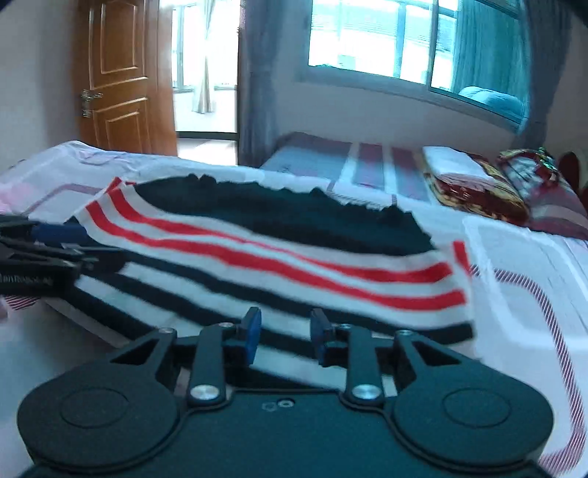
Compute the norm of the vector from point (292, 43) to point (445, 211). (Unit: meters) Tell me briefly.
It's about 1.620m.
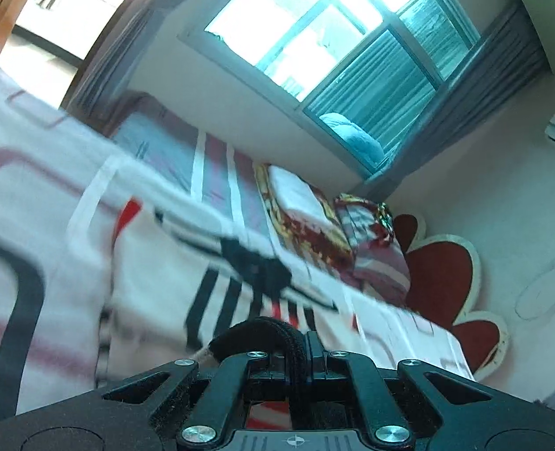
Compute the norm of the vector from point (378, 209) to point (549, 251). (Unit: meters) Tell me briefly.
It's about 1.150m.
